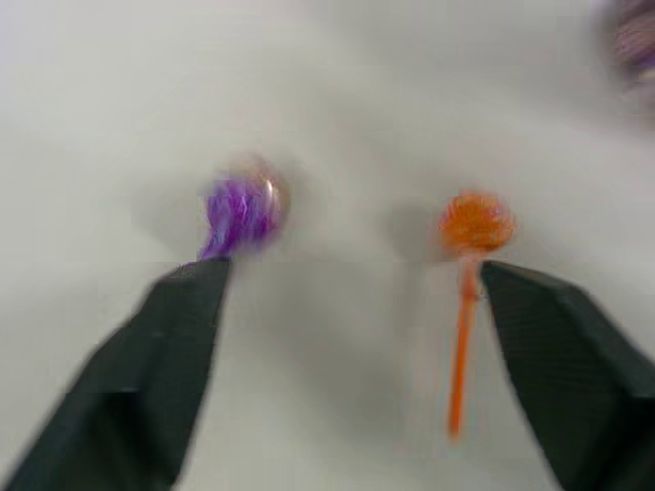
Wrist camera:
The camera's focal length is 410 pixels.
What's the distance from my viewpoint to the point at <205, 336>?
Options: 8.1 centimetres | 16.8 centimetres
8.1 centimetres

How far away does the point at <266, 237> sit from the point where this was shot?
Options: 13.2 centimetres | 7.1 centimetres
13.2 centimetres

What's the range from the camera to the point at <225, 233>?
Options: 1.4 centimetres | 6.0 centimetres | 2.9 centimetres | 12.6 centimetres
12.6 centimetres

Estimate the real-world distance between the point at <245, 178> and the point at <205, 336>.
Options: 12.2 centimetres | 7.8 centimetres | 19.1 centimetres
7.8 centimetres

Need the farther of the point at <600, 318> and the point at <245, 178> from the camera.
Options: the point at <245, 178> | the point at <600, 318>
the point at <245, 178>

How far off is the point at <211, 324> from whoever took this picture?
Options: 15.9 centimetres | 8.6 centimetres
8.6 centimetres

